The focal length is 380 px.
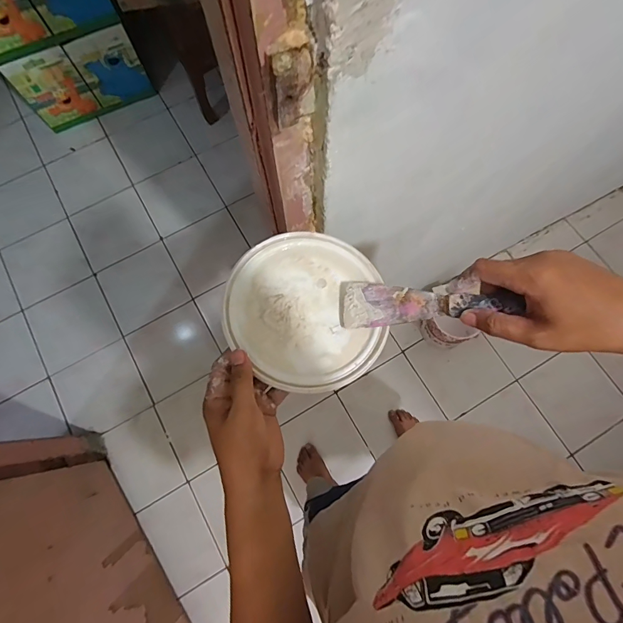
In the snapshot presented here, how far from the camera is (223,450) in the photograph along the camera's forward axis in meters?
0.353

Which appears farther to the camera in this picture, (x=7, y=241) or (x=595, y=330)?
(x=7, y=241)

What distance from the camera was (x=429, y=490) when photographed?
0.349 m

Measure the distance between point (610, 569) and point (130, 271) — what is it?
1.683 metres

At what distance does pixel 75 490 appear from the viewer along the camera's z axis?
1081 millimetres

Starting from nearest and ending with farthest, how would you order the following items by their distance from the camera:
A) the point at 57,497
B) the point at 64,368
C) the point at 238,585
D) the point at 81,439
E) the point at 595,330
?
the point at 595,330 → the point at 238,585 → the point at 57,497 → the point at 81,439 → the point at 64,368

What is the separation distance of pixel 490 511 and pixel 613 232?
1837 mm

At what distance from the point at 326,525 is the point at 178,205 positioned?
5.013 feet

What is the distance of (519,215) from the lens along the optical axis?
152.8 cm

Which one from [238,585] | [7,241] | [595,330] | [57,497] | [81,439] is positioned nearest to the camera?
[595,330]

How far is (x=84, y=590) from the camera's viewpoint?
3.030 feet

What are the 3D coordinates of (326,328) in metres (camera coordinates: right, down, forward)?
(0.017, 0.019, 0.413)

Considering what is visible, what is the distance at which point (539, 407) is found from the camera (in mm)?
1394

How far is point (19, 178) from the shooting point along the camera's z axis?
5.781 ft

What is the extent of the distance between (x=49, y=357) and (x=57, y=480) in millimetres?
650

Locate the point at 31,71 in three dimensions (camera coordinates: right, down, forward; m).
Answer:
(-1.159, -0.993, 1.574)

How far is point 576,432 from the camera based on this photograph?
131.5 cm

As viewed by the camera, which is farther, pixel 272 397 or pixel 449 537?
pixel 272 397

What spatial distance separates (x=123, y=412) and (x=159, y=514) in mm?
404

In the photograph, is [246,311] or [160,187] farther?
[160,187]

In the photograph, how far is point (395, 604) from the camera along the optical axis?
242 mm

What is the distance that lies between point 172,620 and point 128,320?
1.029m

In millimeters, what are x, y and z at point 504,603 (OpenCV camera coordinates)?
(112, 168, 219)
